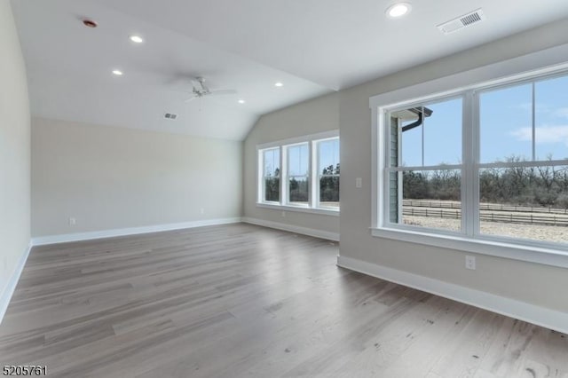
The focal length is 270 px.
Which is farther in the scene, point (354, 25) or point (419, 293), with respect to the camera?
point (419, 293)

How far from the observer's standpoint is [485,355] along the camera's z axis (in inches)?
73.7

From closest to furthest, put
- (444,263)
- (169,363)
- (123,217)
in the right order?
1. (169,363)
2. (444,263)
3. (123,217)

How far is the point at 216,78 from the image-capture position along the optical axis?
14.6 ft

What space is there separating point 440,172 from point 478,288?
4.08 ft

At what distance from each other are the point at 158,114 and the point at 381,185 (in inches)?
201

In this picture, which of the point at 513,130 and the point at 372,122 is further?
the point at 372,122

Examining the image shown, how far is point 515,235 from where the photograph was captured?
2518 millimetres

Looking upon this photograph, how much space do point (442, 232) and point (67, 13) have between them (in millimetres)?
4576

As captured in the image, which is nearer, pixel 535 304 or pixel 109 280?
pixel 535 304

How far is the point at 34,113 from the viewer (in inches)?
197

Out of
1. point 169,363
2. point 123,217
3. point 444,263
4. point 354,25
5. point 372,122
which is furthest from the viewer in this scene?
point 123,217

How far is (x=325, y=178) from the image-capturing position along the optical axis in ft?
19.5

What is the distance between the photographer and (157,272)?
3553 millimetres

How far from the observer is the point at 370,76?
10.9 ft

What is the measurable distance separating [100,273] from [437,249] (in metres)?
4.15

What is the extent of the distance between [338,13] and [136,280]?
3559 mm

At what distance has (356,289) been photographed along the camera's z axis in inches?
118

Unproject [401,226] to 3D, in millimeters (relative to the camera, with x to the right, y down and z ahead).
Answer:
(1453, 466, 3289)

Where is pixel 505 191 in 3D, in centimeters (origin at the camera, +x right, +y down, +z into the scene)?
(216, 2, 260)

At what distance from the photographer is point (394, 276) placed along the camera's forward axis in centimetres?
321

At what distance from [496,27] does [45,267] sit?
592cm

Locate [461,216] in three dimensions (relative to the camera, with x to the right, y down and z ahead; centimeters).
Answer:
(188, 29, 283)
